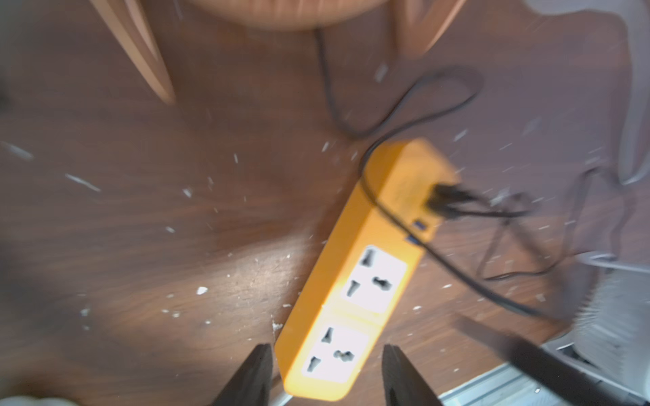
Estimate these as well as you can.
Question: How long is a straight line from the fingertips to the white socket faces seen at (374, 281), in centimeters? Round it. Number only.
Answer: 6

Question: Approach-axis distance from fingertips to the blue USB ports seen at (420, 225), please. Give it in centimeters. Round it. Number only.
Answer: 7

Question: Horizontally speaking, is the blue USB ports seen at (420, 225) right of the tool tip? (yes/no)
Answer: Yes

